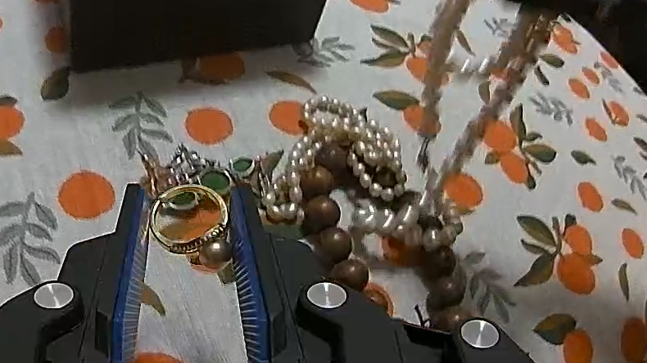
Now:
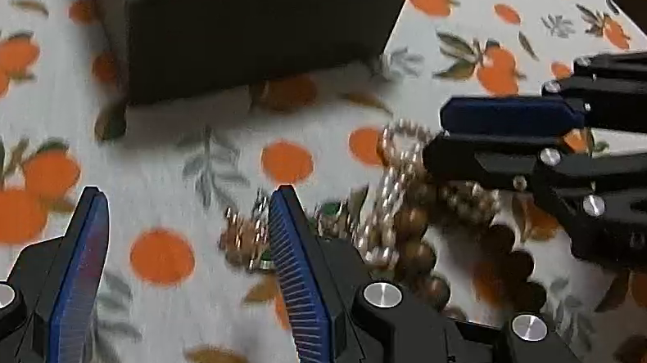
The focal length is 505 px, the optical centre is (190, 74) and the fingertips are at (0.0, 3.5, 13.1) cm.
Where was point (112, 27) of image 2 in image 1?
[63, 3]
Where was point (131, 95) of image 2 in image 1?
[75, 61]
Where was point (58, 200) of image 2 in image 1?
[1, 143]
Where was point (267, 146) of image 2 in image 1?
[192, 111]
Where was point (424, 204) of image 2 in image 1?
[332, 166]
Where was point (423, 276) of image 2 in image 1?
[326, 230]
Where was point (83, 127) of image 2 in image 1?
[31, 86]
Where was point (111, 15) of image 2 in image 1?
out of view
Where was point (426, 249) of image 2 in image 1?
[330, 205]
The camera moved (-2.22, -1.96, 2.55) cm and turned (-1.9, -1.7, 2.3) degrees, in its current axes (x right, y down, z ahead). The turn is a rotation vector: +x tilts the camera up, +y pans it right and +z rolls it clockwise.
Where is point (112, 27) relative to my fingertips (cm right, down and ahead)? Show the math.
In image 1: (63, 3)
Lens distortion: too large to triangulate
Depth ≈ 20.3 cm
Right of the camera = (x - centre x) * depth / focal length = (112 - 190) * 20.3 / 505 = -3.1 cm
Down from the camera = (y - centre y) * depth / focal length = (27 - 74) * 20.3 / 505 = -1.9 cm
Offset = (right, down, depth) - fingertips = (-3.1, -1.9, 20.3) - (0.0, 3.5, 13.1) = (-3.1, -5.4, 7.2) cm
Between the fingers? no
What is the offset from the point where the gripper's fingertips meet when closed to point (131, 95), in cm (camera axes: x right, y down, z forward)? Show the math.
In image 1: (75, 61)
Lens distortion: small
Corrected for the turn = (75, 61) rotated by (1.9, 1.7, -2.3) degrees = (90, 49)
Disparity in y = 49 - 95 = -46 px
Pixels from centre = 49 - 74 = -25 px
Depth = (focal length * move down - pixels from centre * move ahead) / disparity = (505 * (-1.96) - (-25) * 2.55) / (-46) = (-989.8 - (-63.75)) / (-46) = -926.05 / (-46) = 20.1 cm
Right of the camera = (x - centre x) * depth / focal length = (131 - 190) * 20.1 / 505 = -2.3 cm
Down from the camera = (y - centre y) * depth / focal length = (95 - 74) * 20.1 / 505 = 0.8 cm
Offset = (right, down, depth) - fingertips = (-2.3, 0.8, 20.1) - (0.0, 3.5, 13.1) = (-2.3, -2.7, 7.0) cm
Between the fingers? no
